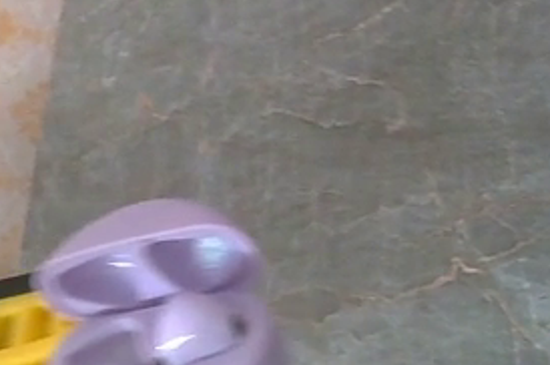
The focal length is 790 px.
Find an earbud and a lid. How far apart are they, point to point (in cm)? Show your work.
Earbud: at (197, 329), depth ≈ 14.6 cm
Lid: at (147, 251), depth ≈ 15.8 cm
Gap in the image plane ≈ 1.7 cm
Depth gap = 15.8 − 14.6 = 1.2 cm
Distance = √(gap in the image plane² + depth gap²) = √(1.7² + 1.2²) = 2.1 cm
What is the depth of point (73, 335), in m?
0.164
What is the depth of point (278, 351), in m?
0.153
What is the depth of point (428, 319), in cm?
31.4
